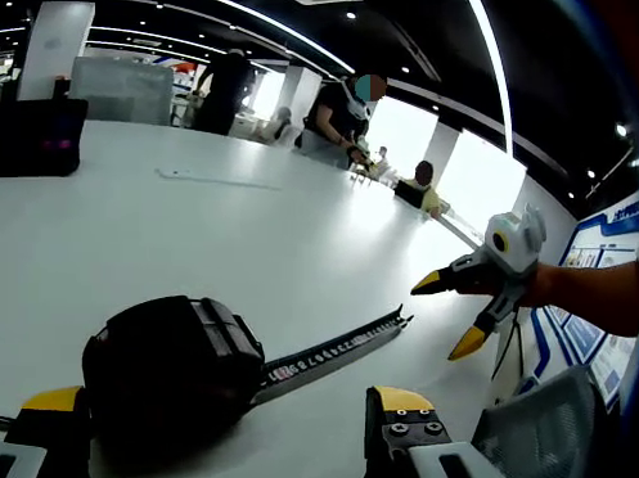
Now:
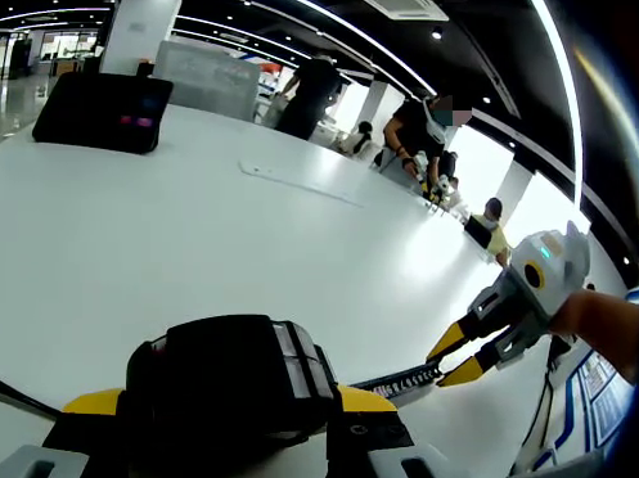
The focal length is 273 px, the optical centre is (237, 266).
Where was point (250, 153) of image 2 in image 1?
[170, 157]
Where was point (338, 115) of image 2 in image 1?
[256, 104]
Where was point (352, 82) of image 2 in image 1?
[268, 71]
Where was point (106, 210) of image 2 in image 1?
[40, 237]
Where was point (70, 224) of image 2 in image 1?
[10, 257]
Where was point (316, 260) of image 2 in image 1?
[247, 249]
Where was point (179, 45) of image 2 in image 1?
[92, 59]
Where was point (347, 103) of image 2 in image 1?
[264, 92]
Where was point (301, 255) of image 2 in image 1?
[231, 247]
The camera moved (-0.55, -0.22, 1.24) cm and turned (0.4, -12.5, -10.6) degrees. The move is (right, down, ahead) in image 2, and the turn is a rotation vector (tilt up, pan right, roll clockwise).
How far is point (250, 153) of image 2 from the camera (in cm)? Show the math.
Same point in image 1: (170, 157)
Lens distortion: too large to triangulate
Estimated depth ≈ 59.3 cm
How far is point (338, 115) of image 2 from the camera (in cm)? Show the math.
Same point in image 1: (256, 104)
Lens distortion: too large to triangulate
Estimated depth ≈ 508.1 cm
